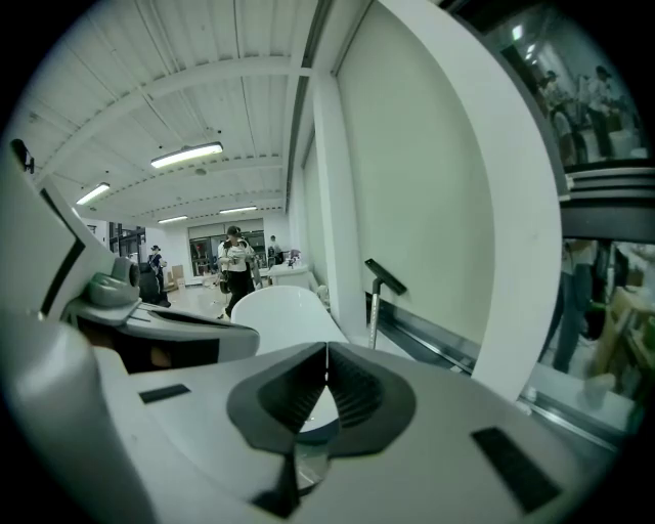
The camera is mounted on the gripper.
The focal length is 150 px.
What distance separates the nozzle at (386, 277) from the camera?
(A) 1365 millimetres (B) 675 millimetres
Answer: B
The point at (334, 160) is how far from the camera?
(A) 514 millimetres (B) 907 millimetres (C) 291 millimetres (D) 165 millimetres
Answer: B
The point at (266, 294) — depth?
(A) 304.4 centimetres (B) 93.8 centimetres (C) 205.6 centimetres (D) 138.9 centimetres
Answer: D
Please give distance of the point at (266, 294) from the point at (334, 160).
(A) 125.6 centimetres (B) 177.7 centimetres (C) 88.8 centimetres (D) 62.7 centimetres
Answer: A
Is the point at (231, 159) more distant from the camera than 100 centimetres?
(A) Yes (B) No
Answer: A
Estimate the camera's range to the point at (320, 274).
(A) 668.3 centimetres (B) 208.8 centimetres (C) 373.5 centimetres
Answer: B
